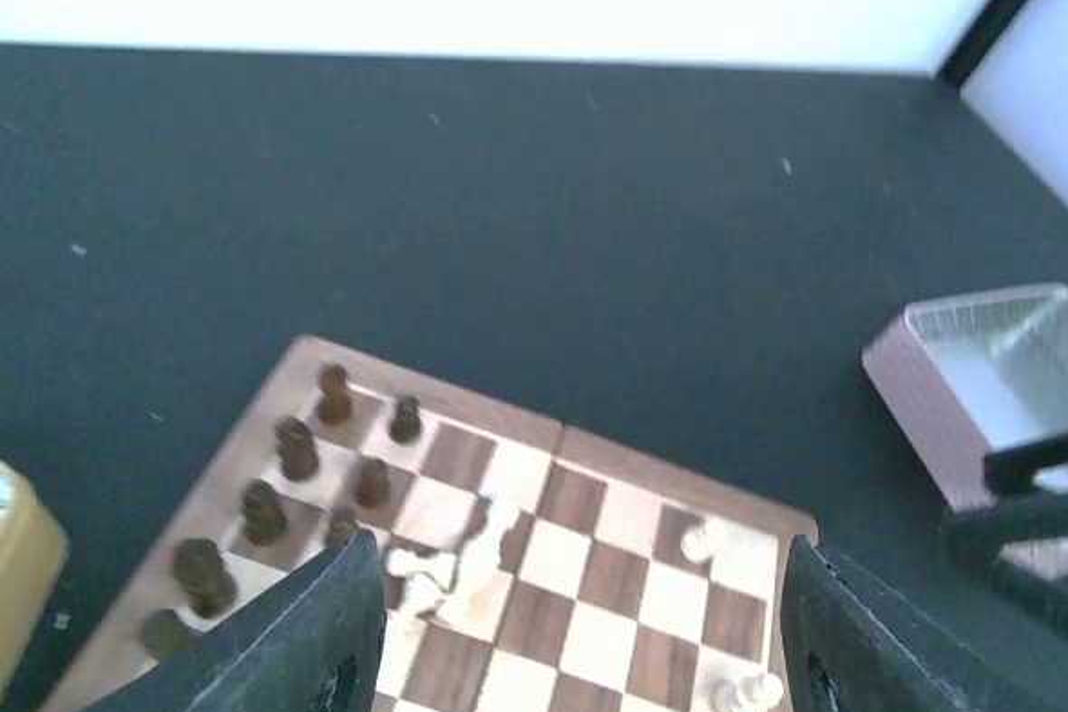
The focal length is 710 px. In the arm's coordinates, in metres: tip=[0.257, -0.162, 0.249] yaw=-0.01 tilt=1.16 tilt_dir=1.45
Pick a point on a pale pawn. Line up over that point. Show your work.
Pale pawn: pixel (753, 694)
Where the gripper would land: below the image
Offset right in the image ~ 0.120 m
Offset up in the image ~ 0.036 m
Image right, in the arm's axes = (cos(yaw), sin(yaw)) = (cos(-0.01), sin(-0.01)) = (1.000, -0.010)
Image up, in the arm's axes = (-sin(yaw), cos(yaw)) = (0.010, 1.000)
Move = offset right * image right + offset up * image up = 0.120 * (1.000, -0.010) + 0.036 * (0.010, 1.000) = (0.120, 0.035) m
New position = tip + move = (0.257, -0.162) + (0.120, 0.035) = (0.377, -0.127) m
Distance to move = sqrt(0.120**2 + 0.035**2) = 0.125 m
Lined up already (within 0.02 m)? 0.125 >= 0.02, so no
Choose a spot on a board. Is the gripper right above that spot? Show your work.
Board: pixel (592, 649)
Where the gripper would land: below the image
Offset right in the image ~ 0.059 m
Offset up in the image ~ 0.057 m
Image right, in the arm's axes = (cos(yaw), sin(yaw)) = (cos(-0.01), sin(-0.01)) = (1.000, -0.010)
Image up, in the arm's axes = (-sin(yaw), cos(yaw)) = (0.010, 1.000)
Move = offset right * image right + offset up * image up = 0.059 * (1.000, -0.010) + 0.057 * (0.010, 1.000) = (0.060, 0.056) m
New position = tip + move = (0.257, -0.162) + (0.060, 0.056) = (0.317, -0.106) m
Distance to move = sqrt(0.060**2 + 0.056**2) = 0.082 m
Lined up (within 0.02 m)? 0.082 >= 0.02, so no
